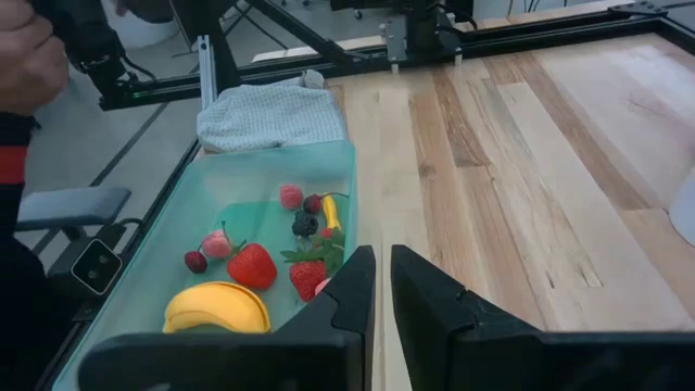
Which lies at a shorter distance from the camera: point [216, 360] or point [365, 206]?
point [216, 360]

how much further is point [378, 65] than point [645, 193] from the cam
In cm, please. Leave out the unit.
28.9

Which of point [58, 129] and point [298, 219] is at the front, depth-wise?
point [298, 219]

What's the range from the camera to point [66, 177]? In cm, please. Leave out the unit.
220.4

